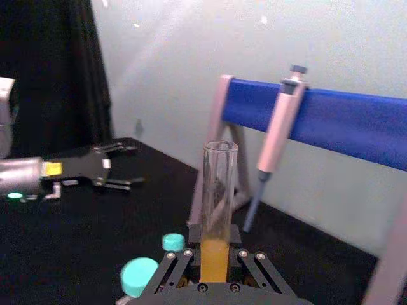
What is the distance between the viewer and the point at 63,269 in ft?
1.226

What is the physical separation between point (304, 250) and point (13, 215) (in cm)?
55.1

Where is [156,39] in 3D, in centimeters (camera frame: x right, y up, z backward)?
(-12.4, 30.7, -67.7)

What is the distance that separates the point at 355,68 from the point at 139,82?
61.3 centimetres

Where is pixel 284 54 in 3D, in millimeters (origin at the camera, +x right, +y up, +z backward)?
(143, 170, -431)

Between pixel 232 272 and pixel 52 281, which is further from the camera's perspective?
pixel 52 281

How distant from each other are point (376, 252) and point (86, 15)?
1050 millimetres

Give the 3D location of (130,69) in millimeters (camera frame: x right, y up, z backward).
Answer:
(-233, 273, -811)

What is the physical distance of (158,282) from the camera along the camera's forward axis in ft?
0.372

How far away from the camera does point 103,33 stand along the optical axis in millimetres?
873

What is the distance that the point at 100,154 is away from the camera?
420mm

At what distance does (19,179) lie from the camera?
35.6 cm

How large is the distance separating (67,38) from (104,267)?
33.00 inches

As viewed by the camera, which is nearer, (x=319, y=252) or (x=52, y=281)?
(x=52, y=281)

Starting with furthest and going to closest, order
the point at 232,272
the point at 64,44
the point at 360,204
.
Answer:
the point at 64,44 → the point at 360,204 → the point at 232,272

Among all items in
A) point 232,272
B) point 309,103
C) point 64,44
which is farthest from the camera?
point 64,44

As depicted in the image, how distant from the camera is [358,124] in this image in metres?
0.269

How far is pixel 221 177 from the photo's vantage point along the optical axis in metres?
0.122

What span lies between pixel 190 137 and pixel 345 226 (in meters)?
0.414

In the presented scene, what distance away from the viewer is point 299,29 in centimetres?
40.1

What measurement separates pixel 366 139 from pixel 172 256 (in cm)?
24.2

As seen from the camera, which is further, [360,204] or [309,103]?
[360,204]

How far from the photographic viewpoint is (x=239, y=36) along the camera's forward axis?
48.6cm
